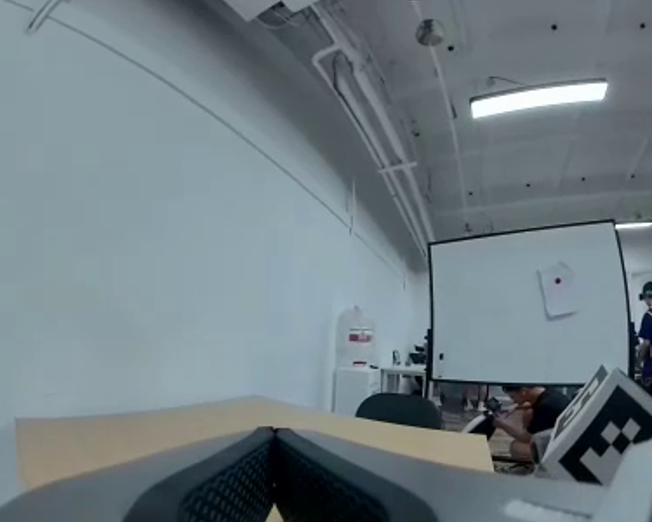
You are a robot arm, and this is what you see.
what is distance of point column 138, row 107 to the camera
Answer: 0.79 metres
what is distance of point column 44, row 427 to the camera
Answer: 0.33 metres
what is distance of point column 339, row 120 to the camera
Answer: 2.63 metres
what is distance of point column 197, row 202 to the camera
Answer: 1.00 metres
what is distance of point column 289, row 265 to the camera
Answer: 1.54 metres
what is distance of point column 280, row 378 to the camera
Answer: 1.32 metres
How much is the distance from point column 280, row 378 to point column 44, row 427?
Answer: 1.12 metres
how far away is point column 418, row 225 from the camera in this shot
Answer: 3.59 metres
